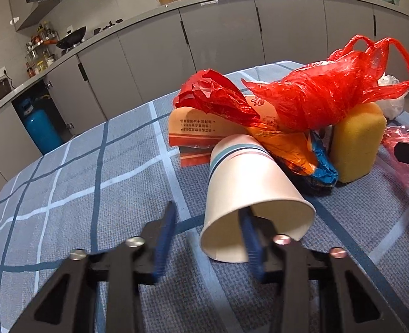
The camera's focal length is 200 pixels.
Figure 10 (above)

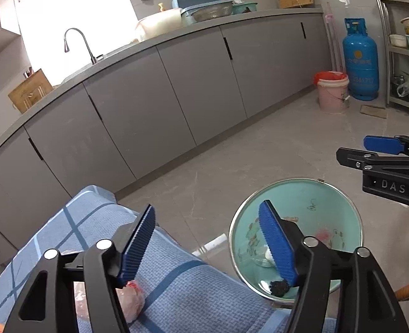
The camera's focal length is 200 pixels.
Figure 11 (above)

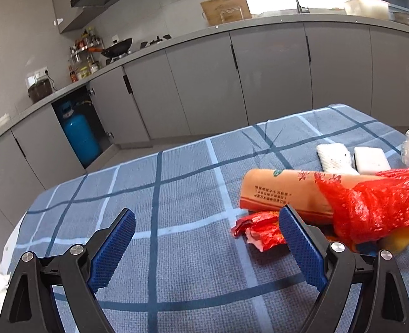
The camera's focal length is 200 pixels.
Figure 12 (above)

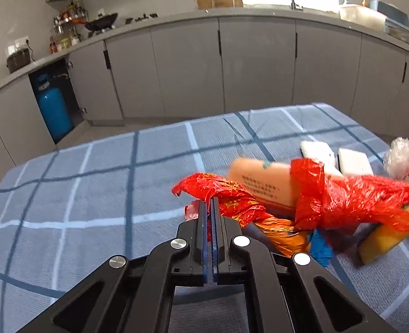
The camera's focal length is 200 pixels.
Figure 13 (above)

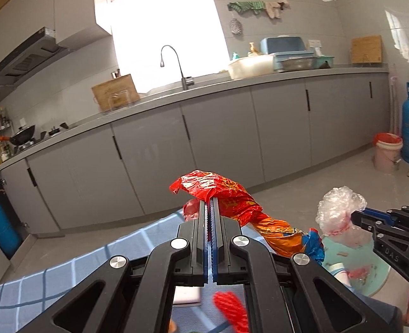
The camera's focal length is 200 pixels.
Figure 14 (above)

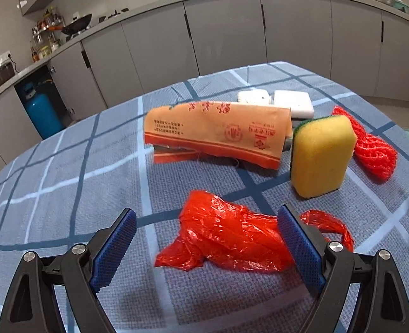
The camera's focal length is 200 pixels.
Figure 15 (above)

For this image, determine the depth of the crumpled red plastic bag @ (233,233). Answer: 12.1 cm
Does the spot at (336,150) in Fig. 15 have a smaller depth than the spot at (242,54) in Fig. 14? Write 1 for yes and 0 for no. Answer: 1
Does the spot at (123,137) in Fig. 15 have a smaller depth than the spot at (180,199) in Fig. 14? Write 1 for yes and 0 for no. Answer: 1
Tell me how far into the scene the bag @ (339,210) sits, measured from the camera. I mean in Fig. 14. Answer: 20.1 cm
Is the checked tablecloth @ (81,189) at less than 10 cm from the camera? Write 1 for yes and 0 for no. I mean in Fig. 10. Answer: 0
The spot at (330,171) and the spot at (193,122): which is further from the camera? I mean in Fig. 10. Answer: The spot at (193,122)
